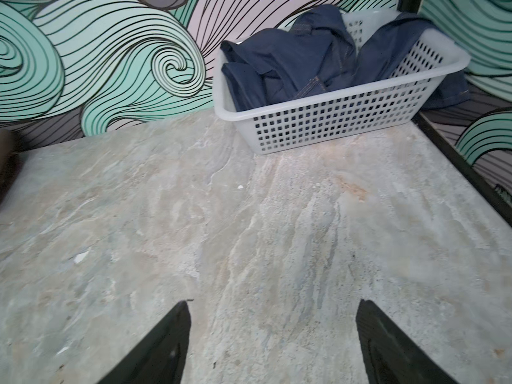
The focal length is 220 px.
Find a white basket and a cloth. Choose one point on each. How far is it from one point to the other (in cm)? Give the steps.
White basket: at (376, 105), depth ≈ 31.7 cm
Cloth: at (282, 66), depth ≈ 37.7 cm
Offset across the image ≈ 16.0 cm
Depth offset = 37.7 - 31.7 = 6.0 cm
Straight-line distance = √(offset across the image² + depth offset²) = √(16.0² + 6.0²) = 17.1 cm
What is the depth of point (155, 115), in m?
0.53
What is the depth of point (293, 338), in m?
0.22
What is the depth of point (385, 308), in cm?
22.3
